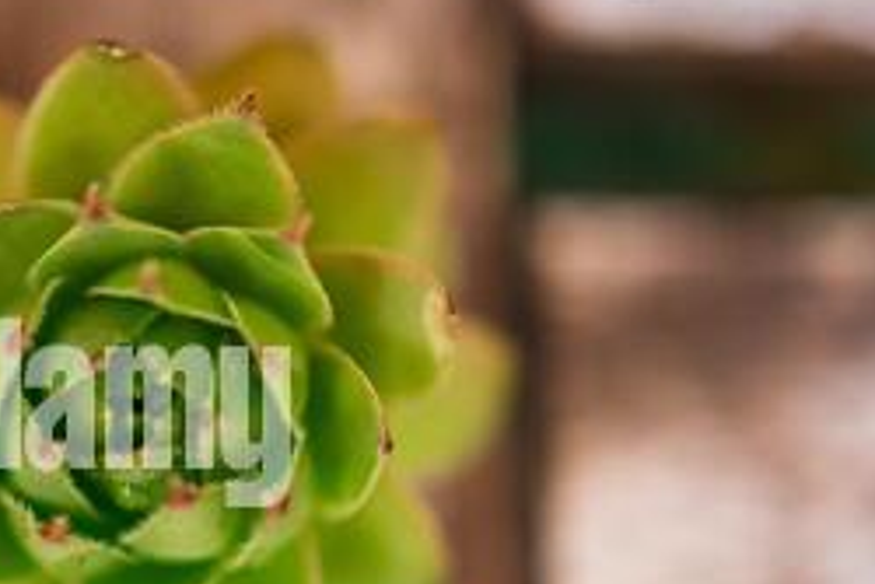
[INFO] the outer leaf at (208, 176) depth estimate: 258 mm
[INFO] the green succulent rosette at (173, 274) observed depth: 257 mm
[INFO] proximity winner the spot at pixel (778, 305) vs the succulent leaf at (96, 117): the succulent leaf at (96, 117)
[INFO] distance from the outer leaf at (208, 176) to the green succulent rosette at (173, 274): 9 mm
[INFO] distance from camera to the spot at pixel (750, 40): 318 mm
